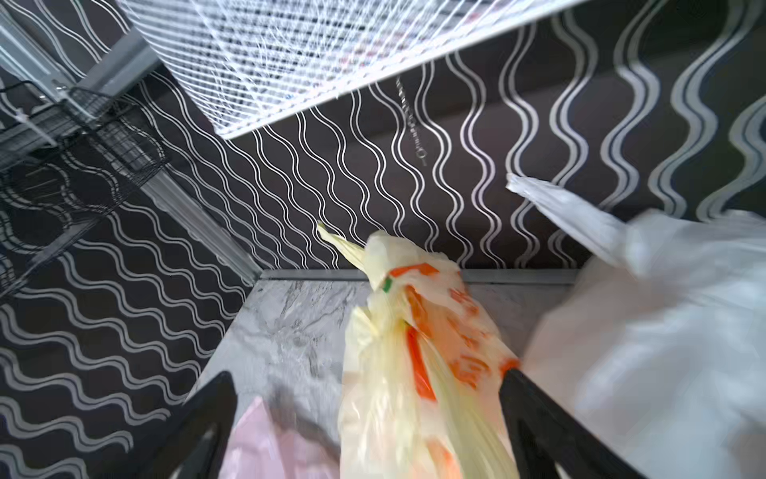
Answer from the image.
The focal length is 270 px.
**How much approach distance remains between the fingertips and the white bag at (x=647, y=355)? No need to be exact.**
0.03 meters or so.

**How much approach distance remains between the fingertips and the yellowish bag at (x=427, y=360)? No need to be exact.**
0.06 meters or so.

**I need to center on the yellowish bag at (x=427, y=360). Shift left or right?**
I'd say right.

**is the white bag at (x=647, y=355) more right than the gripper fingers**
yes

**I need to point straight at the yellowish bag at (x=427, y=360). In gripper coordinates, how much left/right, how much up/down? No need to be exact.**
It's 0.04 meters right and 0.06 meters down in the gripper's frame.

